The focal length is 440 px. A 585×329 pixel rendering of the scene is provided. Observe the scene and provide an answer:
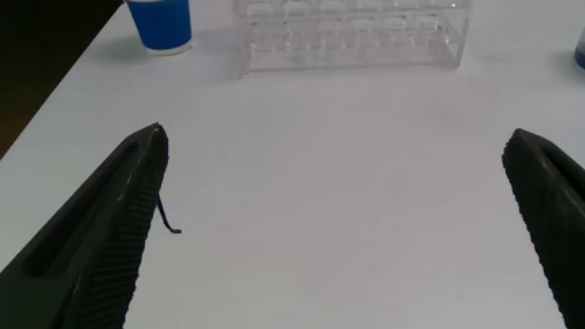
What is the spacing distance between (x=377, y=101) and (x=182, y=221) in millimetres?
219

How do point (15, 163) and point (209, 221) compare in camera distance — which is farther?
point (15, 163)

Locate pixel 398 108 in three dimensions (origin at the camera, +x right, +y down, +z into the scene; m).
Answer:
(0.100, -0.053, 0.417)

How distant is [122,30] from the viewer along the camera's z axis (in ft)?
1.889

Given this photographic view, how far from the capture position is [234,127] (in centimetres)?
40.8

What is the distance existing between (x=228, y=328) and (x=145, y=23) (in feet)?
1.194

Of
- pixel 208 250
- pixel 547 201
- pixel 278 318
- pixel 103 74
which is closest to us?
pixel 547 201

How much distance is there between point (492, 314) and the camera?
0.858 ft

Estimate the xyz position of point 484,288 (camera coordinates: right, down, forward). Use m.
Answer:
(0.120, 0.077, 0.275)

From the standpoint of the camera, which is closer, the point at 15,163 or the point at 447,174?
the point at 447,174

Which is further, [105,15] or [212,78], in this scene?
[105,15]

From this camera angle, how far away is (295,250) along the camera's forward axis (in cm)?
30.3

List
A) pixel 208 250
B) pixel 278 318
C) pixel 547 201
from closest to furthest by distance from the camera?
pixel 547 201, pixel 278 318, pixel 208 250

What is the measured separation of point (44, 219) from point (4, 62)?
2.304 meters

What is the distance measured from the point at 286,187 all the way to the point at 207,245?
0.076 metres

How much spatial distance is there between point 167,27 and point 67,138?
0.170 meters

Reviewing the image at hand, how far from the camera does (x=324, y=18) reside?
0.445 m

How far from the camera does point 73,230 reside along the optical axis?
3.25 inches

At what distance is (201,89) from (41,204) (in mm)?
187

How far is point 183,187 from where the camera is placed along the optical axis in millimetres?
352

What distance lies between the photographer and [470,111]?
410mm

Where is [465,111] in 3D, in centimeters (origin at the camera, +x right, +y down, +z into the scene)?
(16.2, -5.0, 41.1)

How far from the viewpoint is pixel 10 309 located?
67mm
